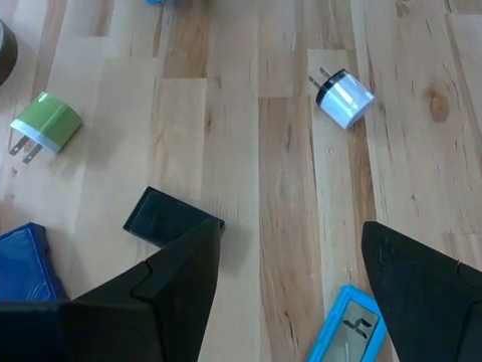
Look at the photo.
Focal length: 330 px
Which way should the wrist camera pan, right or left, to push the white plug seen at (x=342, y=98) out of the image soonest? left
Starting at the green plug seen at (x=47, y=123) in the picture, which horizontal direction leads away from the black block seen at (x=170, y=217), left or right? left
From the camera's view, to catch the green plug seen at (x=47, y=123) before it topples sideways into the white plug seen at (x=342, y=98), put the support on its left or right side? right
